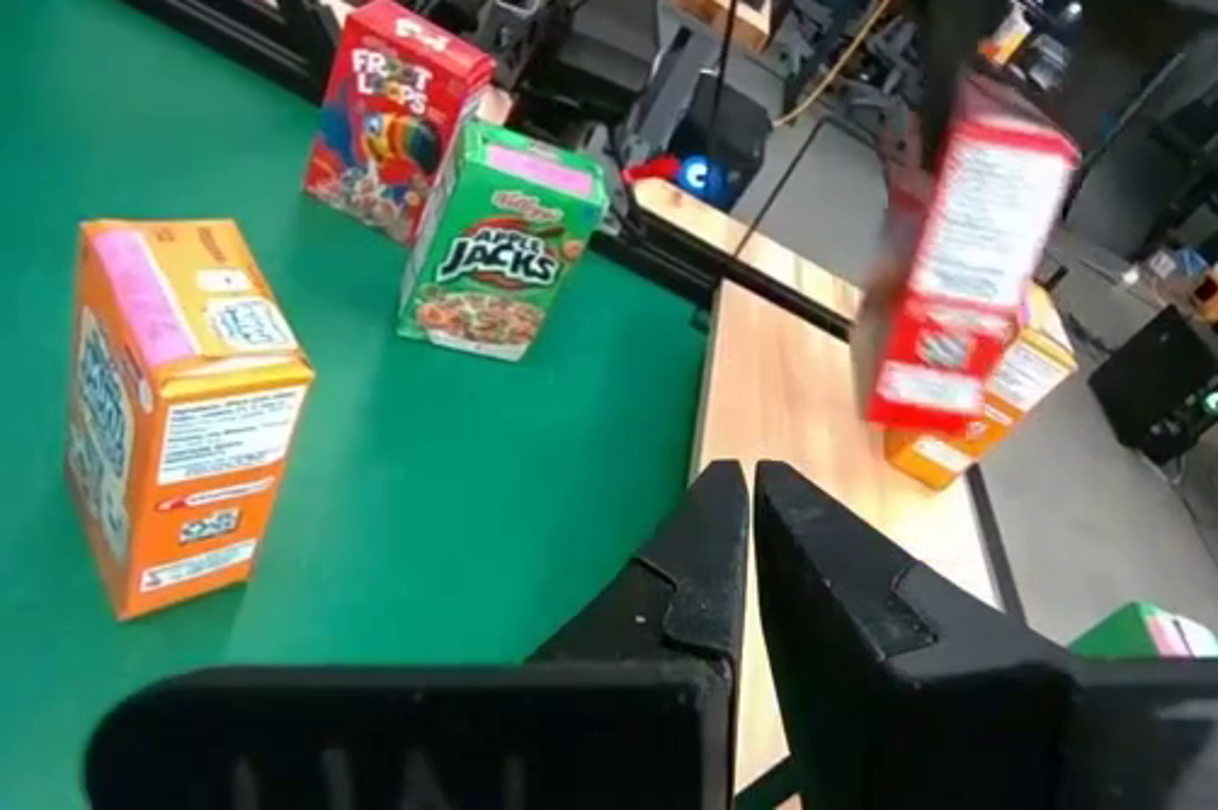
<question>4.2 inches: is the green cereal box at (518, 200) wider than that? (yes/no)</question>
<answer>No</answer>
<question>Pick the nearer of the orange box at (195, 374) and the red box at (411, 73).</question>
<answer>orange box</answer>
